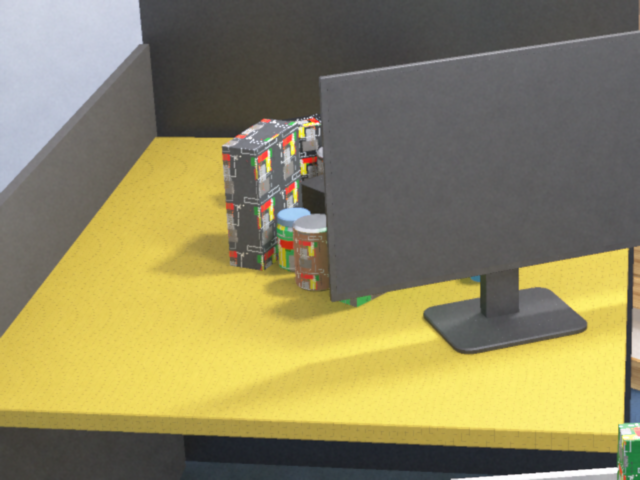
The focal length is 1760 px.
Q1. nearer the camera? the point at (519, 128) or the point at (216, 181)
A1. point at (519, 128)

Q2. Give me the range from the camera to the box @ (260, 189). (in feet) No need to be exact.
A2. 10

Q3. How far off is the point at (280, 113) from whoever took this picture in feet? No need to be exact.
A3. 12

